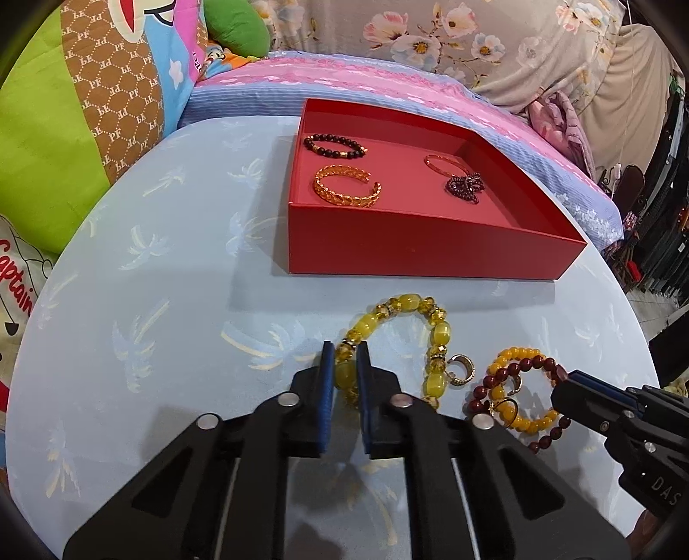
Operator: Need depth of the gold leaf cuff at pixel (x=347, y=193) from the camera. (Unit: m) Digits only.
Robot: 0.214
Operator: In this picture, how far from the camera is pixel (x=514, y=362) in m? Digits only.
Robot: 0.134
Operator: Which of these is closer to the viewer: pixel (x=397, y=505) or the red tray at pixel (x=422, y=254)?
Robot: pixel (x=397, y=505)
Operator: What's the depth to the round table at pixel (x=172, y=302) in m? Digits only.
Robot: 0.128
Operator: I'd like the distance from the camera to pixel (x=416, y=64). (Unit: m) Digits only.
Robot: 0.863
